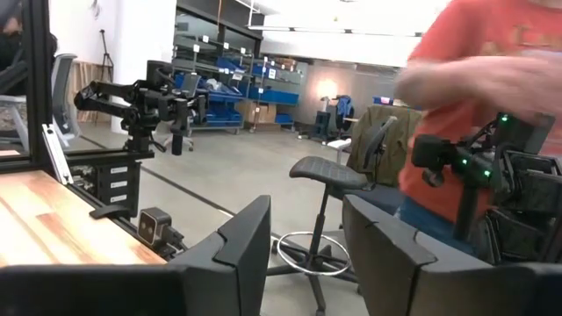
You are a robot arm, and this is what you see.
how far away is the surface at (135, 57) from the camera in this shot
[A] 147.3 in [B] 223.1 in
A
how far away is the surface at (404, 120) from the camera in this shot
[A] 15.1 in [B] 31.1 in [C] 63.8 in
C
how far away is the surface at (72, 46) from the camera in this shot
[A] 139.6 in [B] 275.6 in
A
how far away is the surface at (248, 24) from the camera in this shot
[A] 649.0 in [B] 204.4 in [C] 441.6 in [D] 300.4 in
B
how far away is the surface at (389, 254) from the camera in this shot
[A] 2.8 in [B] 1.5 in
A
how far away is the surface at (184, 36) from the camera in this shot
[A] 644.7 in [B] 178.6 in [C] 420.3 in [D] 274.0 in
B
